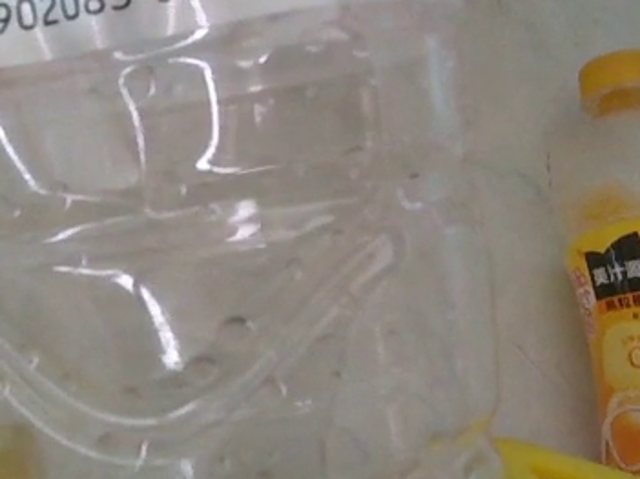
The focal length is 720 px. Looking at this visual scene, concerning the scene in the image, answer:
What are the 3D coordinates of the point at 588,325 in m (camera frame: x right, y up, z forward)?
(0.102, -0.032, 0.288)

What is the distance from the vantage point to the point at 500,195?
0.334 metres

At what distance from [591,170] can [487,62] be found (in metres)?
0.077

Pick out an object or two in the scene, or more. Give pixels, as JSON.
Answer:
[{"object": "bottle", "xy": [181, 221]}]

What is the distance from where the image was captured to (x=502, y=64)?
356mm

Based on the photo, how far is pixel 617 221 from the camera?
0.277 m

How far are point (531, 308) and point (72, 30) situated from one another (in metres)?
0.291

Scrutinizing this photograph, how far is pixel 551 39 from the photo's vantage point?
36.3 centimetres

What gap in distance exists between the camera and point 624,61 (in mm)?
306

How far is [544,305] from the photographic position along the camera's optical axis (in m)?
0.318

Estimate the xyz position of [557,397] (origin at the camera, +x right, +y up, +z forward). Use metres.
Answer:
(0.095, -0.064, 0.305)

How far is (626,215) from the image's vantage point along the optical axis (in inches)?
10.87

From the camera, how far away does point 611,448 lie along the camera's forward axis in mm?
267
